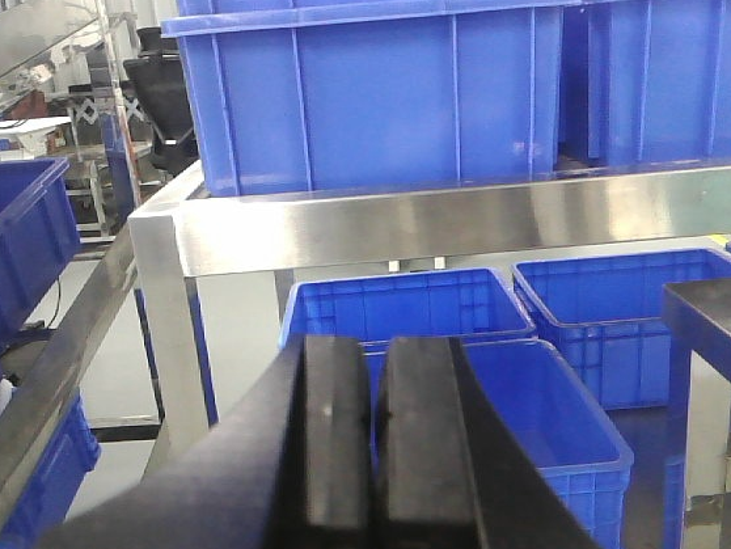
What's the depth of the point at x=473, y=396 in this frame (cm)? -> approximately 9.9 centimetres
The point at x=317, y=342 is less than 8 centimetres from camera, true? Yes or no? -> no
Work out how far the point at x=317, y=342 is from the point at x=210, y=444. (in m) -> approximately 0.035 metres
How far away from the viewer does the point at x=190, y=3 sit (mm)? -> approximately 522 millimetres
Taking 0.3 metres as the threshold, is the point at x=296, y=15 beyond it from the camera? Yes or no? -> yes
